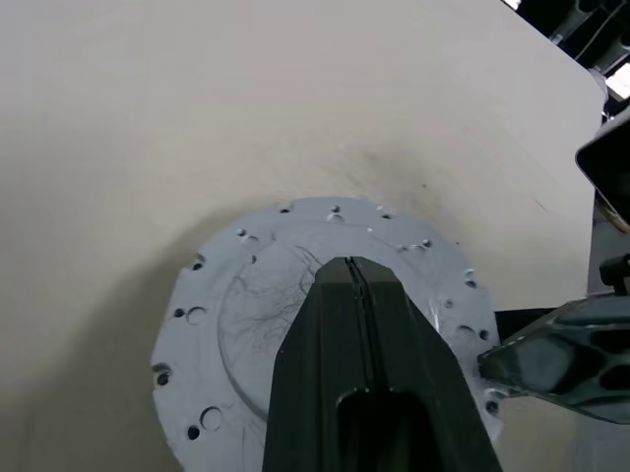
So how far away from us is the lid seen at (264, 322) in this picture? -> 0.100 m.
Checking: how far is the spot at pixel (53, 400) from my camera right now? -> 0.099 m.
camera-to-spot at pixel (94, 265) minus camera-to-spot at pixel (258, 377)? -> 0.025 m.
Need the farther of the spot at pixel (451, 310) and the spot at pixel (448, 188) from the camera. -> The spot at pixel (448, 188).
Tell me how far into the scene the spot at pixel (205, 417) sits, measured from the camera. -> 0.088 m.
What depth does the camera see the spot at pixel (477, 339) at? -> 0.105 m.
Say how far the spot at pixel (477, 339) is from the lid seen at (264, 322). -> 0.058 m.
